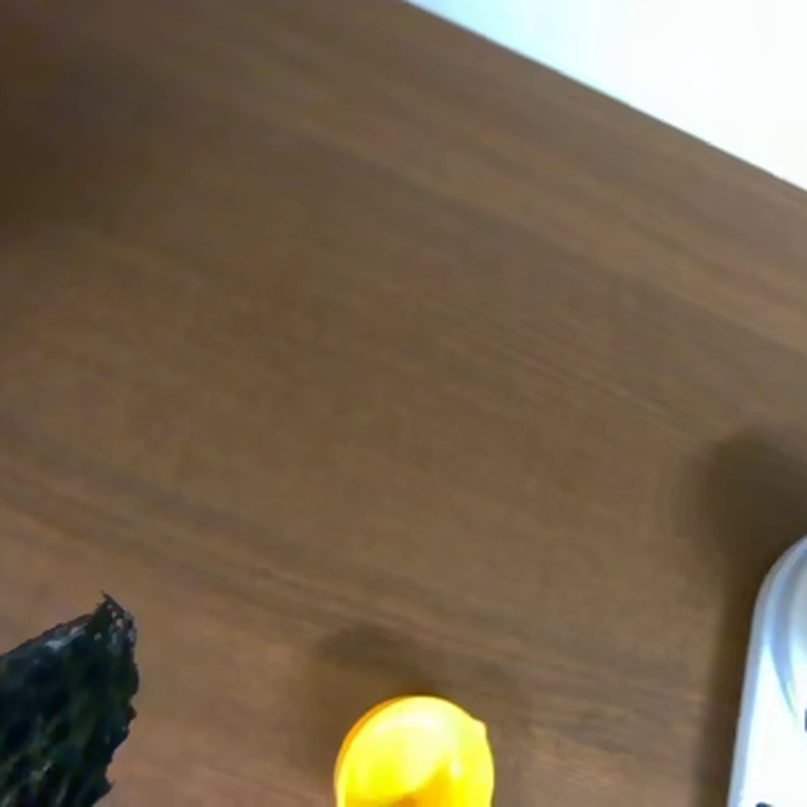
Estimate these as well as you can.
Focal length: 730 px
Input: Distance of the yellow scoop at [413, 758] from the gripper fingertips?
[A] 9.8 inches
[B] 19.3 inches
[C] 5.0 inches
Output: A
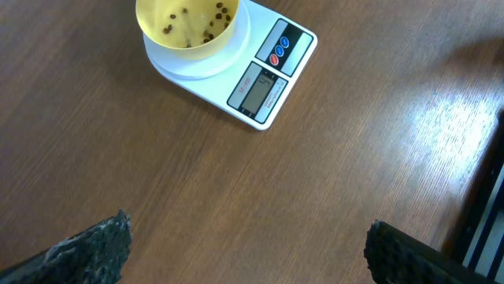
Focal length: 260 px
Input: Distance of the pale-yellow bowl at [190, 24] from the gripper fingertips?
[A] 12.1 inches
[B] 24.5 inches
Output: A
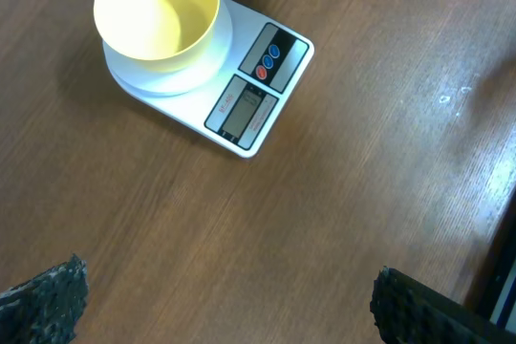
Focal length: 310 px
Input: Distance of the pale-yellow bowl at [156, 30] from the gripper fingertips?
[A] 21.6 inches
[B] 12.2 inches
[C] 38.3 inches
[D] 6.9 inches
Output: B
